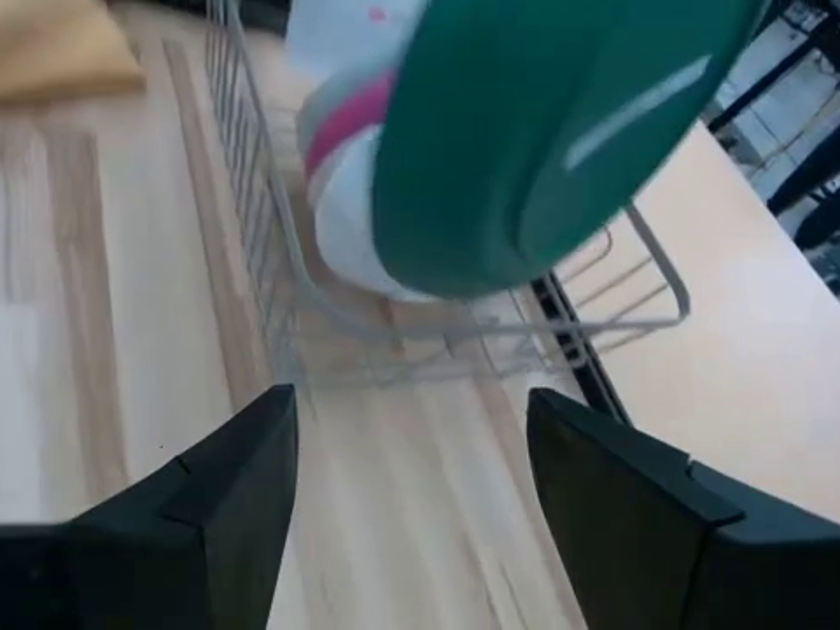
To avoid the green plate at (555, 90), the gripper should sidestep left.
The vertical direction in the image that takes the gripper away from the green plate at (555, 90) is down.
